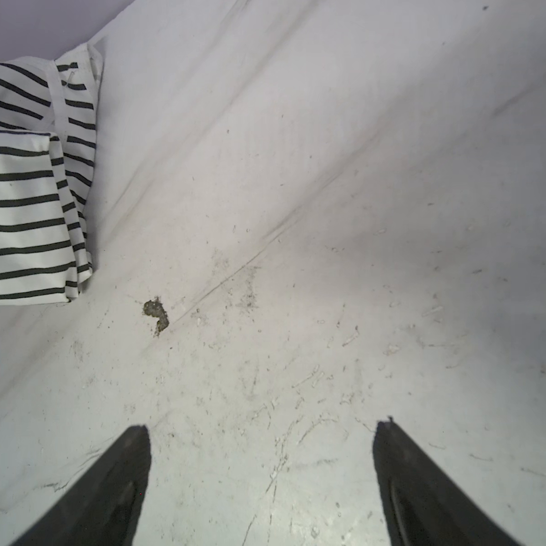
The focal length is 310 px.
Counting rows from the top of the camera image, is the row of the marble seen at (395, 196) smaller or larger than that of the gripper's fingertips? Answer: Smaller
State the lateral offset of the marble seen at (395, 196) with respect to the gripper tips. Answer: Right by 6.4 cm
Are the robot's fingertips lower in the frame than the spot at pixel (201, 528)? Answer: No
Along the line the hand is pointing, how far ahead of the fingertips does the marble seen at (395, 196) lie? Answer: Approximately 8.3 cm
